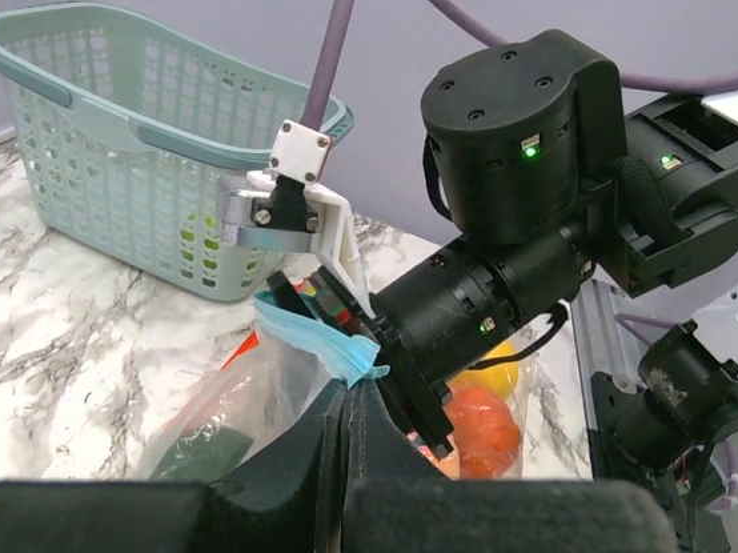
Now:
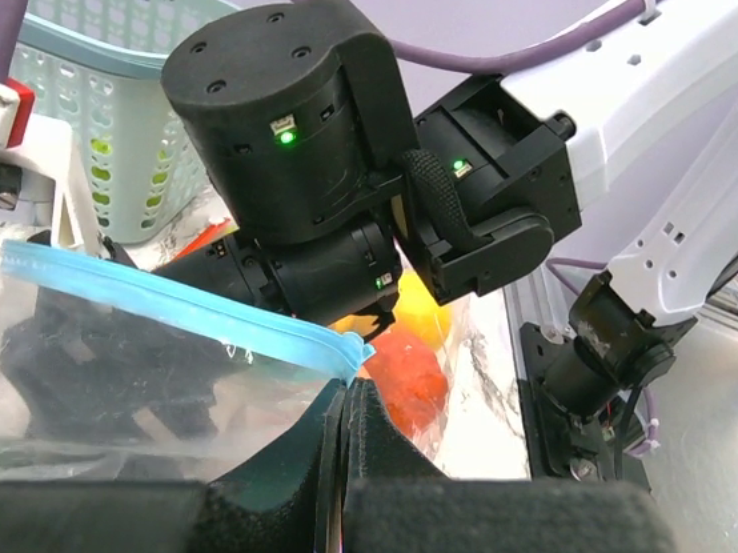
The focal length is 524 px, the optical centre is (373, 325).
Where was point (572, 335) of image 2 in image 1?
[644, 385]
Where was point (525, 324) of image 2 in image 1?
[596, 373]
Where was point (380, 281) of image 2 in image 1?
moved
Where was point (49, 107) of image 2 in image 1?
[175, 194]
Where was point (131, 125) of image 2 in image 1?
hidden
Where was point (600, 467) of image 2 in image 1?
[673, 521]
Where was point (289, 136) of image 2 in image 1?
moved
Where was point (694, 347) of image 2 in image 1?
out of view
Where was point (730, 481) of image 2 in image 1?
out of view
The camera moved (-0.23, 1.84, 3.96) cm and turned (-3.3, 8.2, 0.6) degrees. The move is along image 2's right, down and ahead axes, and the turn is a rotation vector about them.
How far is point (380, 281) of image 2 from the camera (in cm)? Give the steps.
Same point in image 1: it moved, so can't triangulate
Depth by eye ~ 21.5 cm
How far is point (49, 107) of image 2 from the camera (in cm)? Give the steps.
Same point in image 1: (175, 194)
Lens distortion: small
With the camera's turn undone = (175, 194) rotated by (3.3, -8.2, -0.6) degrees = (78, 154)
Disparity in y = 154 - 107 = 47 px
Pixels from centre = 154 - 325 = -171 px
Depth = (focal length * move down - pixels from centre * move ahead) / disparity = (524 * 1.84 - (-171) * 3.96) / 47 = (964.16 - (-677.16)) / 47 = 1641.32 / 47 = 34.9 cm
